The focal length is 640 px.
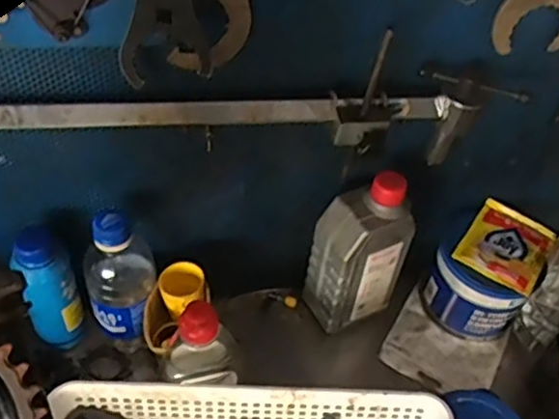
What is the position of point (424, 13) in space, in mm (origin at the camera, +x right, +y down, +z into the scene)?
(112, -153, 496)

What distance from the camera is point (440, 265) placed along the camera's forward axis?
2.087ft

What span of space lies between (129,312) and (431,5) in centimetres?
36.4

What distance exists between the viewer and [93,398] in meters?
0.53

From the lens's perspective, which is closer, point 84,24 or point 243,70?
point 84,24

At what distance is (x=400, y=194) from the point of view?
56.4cm

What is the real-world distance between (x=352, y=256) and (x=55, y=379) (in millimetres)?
296

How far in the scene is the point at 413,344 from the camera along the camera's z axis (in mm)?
660

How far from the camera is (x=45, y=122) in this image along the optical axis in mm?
465

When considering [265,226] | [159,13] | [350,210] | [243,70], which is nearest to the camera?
[159,13]

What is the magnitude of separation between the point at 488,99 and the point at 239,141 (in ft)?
0.70

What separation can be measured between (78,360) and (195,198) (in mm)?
198

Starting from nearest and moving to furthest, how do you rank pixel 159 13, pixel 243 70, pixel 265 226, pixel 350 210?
pixel 159 13, pixel 243 70, pixel 350 210, pixel 265 226

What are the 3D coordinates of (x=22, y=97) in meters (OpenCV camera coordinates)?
(-0.189, -0.083, 0.469)

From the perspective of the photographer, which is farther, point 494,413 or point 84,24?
point 494,413

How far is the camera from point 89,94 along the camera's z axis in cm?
47.7

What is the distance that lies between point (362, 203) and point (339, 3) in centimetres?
17.9

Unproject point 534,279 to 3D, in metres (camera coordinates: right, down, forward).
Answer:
(0.244, 0.067, 0.612)

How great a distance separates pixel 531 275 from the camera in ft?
2.02

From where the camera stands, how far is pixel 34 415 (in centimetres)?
31.2

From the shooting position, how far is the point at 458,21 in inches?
19.72

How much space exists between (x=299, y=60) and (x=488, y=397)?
362 mm
